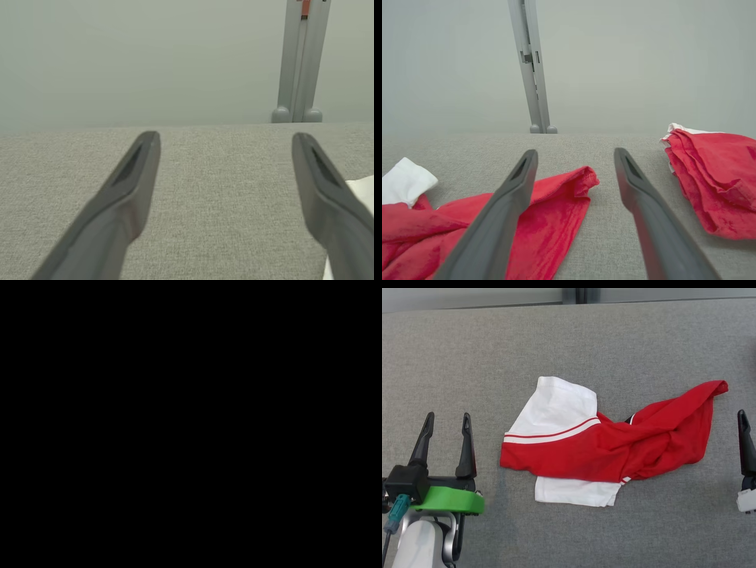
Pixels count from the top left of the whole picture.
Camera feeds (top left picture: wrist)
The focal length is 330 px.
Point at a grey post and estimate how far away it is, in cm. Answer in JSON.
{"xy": [306, 28], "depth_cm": 64.6}
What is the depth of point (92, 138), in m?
0.384
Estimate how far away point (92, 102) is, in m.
0.701
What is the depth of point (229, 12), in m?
0.625
